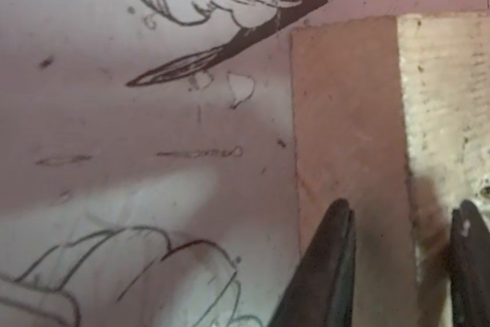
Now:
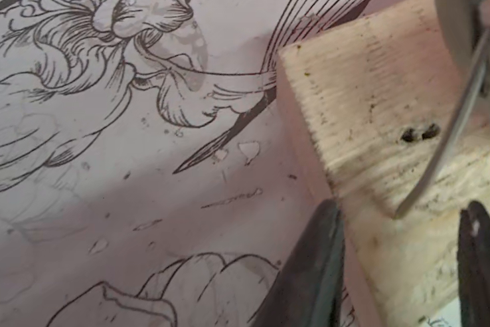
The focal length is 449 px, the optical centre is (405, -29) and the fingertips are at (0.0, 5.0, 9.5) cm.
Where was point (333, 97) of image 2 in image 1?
[437, 114]
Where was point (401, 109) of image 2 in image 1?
[485, 154]
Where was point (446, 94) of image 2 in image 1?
out of view
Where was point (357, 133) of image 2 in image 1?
[449, 173]
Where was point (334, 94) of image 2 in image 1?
[439, 110]
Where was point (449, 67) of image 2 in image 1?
out of view
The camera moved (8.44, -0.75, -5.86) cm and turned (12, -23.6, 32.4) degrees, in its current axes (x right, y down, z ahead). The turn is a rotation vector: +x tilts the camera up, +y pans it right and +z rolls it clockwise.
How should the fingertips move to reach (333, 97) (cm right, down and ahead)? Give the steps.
In image 1: (437, 114)
Lens distortion: small
Corrected for the turn = (437, 114) rotated by (-12, 23.6, -32.4) degrees = (773, 146)
Parallax in x = 773 − 333 = 440 px
Pixels from centre = 773 − 405 = 368 px
Depth = (focal length × move right − pixels from centre × move ahead) / parallax = (449 × 8.44 − 368 × (-5.86)) / 440 = (3789.56 − (-2156.48)) / 440 = 5946.04 / 440 = 13.5 cm
Right of the camera ≈ -2.2 cm
Down from the camera ≈ 3.5 cm
From the fingertips = (right, down, depth) − fingertips = (-2.2, 3.5, 13.5) − (0.0, 5.0, 9.5) = (-2.2, -1.5, 4.0) cm
If I closed now, would that point be between the fingertips? no
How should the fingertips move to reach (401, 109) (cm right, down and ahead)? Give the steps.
In image 1: (485, 154)
Lens distortion: small
Corrected for the turn = (485, 154) rotated by (-12, 23.6, -32.4) degrees = (882, 170)
Parallax in x = 882 − 401 = 481 px
Pixels from centre = 882 − 405 = 477 px
Depth = (focal length × move right − pixels from centre × move ahead) / parallax = (449 × 8.44 − 477 × (-5.86)) / 481 = (3789.56 − (-2795.22)) / 481 = 6584.78 / 481 = 13.7 cm
Right of the camera ≈ -0.1 cm
Down from the camera ≈ 4.0 cm
From the fingertips = (right, down, depth) − fingertips = (-0.1, 4.0, 13.7) − (0.0, 5.0, 9.5) = (-0.1, -1.0, 4.2) cm
If I closed now, would that point be between the fingertips? no
